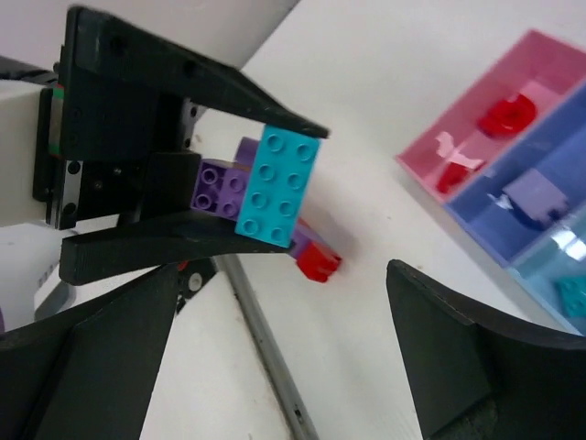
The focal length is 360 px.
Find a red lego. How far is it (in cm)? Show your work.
Position in the image: (318, 261)
Endpoints: (304, 251), (331, 273)
Size in the image = √((331 − 304)² + (273 − 251)²) = 35 px
Actual size ≈ 4.1 cm
Distance from the camera = focal length × actual size / size in the image = 360 × 4.1 / 35 = 42.2 cm
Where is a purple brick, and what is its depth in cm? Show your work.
Position in the image: (233, 192)
Endpoints: (225, 217), (239, 168)
Size in the image = √((239 − 225)² + (217 − 168)²) = 51 px
Actual size ≈ 3.1 cm
Distance from the camera = focal length × actual size / size in the image = 360 × 3.1 / 51 = 21.9 cm
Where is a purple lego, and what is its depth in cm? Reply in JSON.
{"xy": [532, 192], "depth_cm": 31.7}
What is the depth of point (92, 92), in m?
0.15
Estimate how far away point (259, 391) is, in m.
0.47
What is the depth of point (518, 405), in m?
0.06
